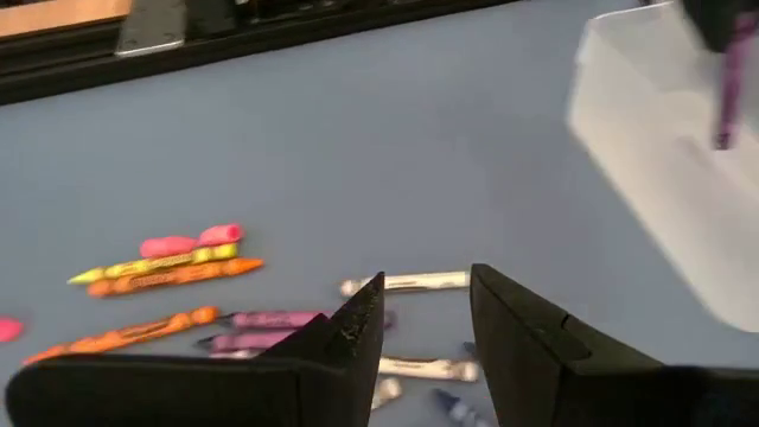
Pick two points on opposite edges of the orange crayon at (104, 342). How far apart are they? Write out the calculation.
Real size ≈ 10.0 cm
Opposite edges: (24, 363), (219, 312)
Apparent size = √((219 - 24)² + (363 - 312)²) = 202 px
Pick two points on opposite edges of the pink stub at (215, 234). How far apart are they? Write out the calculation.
Real size ≈ 2.5 cm
Opposite edges: (200, 237), (243, 231)
Apparent size = √((243 - 200)² + (237 - 231)²) = 43 px
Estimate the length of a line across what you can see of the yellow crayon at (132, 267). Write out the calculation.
Real size ≈ 9.3 cm
Opposite edges: (72, 278), (236, 249)
Apparent size = √((236 - 72)² + (278 - 249)²) = 167 px
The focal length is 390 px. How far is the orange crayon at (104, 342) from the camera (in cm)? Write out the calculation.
Depth = focal length × real size / apparent size = 390 × 10.0 / 202 = 19.3 cm
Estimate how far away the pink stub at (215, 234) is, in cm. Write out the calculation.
Depth = focal length × real size / apparent size = 390 × 2.5 / 43 = 22.7 cm
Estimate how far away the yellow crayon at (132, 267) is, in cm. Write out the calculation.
Depth = focal length × real size / apparent size = 390 × 9.3 / 167 = 21.7 cm
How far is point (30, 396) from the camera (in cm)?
3.6
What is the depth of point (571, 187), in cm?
23.8
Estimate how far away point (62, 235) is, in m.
0.235
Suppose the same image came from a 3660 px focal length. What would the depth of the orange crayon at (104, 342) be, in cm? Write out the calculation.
Depth = focal length × real size / apparent size = 3660 × 10.0 / 202 = 181.2 cm
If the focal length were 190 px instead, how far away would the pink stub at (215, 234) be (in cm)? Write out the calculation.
Depth = focal length × real size / apparent size = 190 × 2.5 / 43 = 11.0 cm
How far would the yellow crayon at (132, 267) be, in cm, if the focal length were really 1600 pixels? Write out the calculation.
Depth = focal length × real size / apparent size = 1600 × 9.3 / 167 = 89.1 cm
